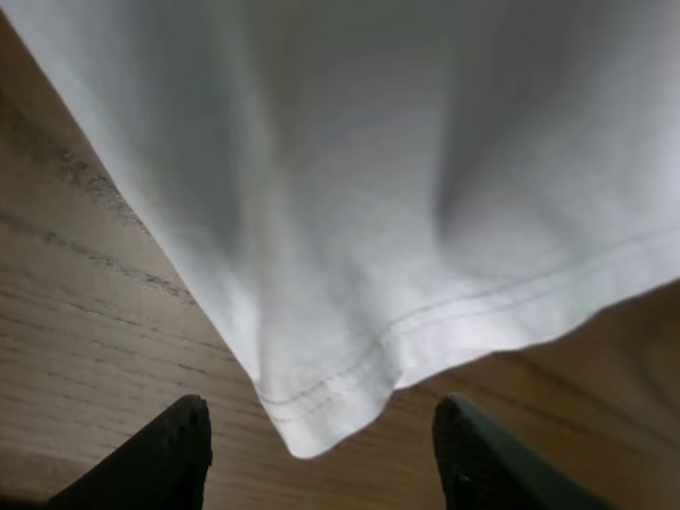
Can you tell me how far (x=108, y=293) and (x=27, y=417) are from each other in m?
0.055

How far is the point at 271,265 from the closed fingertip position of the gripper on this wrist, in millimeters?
41

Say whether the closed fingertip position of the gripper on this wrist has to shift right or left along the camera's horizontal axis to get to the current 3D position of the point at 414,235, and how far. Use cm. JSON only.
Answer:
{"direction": "right", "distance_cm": 2.4}

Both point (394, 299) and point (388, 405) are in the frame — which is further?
point (388, 405)

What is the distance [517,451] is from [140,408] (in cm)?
11.4

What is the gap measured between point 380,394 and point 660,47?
0.112 meters

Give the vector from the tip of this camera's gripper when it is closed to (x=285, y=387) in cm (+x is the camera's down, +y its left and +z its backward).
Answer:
(0.4, 1.1, -3.5)

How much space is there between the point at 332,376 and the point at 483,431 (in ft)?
0.200

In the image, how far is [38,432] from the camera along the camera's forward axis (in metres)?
0.139

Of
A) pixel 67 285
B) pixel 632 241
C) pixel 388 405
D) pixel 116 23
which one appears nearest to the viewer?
pixel 116 23

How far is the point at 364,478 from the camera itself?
0.178 metres

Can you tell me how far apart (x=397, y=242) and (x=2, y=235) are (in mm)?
96

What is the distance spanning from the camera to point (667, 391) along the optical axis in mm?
178

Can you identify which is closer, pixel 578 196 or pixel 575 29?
pixel 575 29

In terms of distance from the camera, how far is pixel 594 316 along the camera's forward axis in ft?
0.491

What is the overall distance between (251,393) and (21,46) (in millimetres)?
108

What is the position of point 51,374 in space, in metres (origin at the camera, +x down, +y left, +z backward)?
(0.034, 0.083, -0.128)

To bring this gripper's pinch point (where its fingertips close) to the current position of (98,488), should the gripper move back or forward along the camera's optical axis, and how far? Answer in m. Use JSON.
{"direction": "back", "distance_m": 0.038}

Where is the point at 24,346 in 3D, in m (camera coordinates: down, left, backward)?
(0.025, 0.086, -0.121)

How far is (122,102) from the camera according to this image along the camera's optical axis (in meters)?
0.094

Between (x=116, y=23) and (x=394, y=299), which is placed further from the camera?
(x=394, y=299)

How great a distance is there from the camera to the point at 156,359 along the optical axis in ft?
0.429

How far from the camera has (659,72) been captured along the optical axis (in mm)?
109

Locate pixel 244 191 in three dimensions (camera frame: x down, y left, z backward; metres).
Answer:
(-0.015, 0.023, -0.108)

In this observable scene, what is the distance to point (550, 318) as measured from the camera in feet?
0.479

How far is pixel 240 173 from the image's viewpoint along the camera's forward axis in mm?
106

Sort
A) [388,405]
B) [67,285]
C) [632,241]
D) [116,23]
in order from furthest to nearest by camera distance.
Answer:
[388,405], [632,241], [67,285], [116,23]
